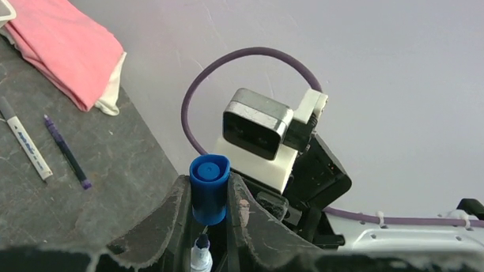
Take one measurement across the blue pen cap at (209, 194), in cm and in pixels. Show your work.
Actual size ≈ 3.0 cm
Edges: (209, 154), (209, 224)
Size in the image = 224 - 154 = 70 px
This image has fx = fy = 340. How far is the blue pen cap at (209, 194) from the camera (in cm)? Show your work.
Depth = focal length × actual size / size in the image = 340 × 3.0 / 70 = 14.6 cm
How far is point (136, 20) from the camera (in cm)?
76.4
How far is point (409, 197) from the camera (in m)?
0.68
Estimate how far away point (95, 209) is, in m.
0.46
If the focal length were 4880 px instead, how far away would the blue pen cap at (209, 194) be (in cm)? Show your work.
Depth = focal length × actual size / size in the image = 4880 × 3.0 / 70 = 209.1 cm
